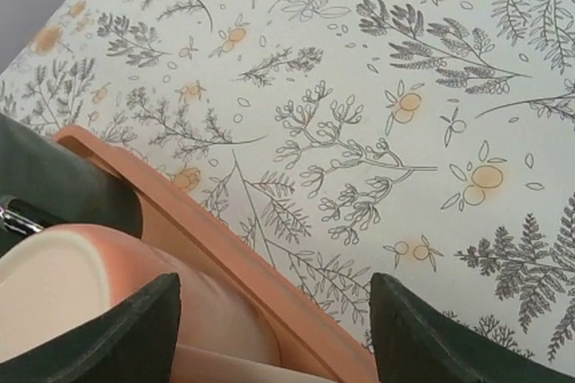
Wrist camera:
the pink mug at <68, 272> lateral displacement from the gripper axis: 63 millimetres to the left
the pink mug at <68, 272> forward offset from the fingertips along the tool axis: 9 millimetres
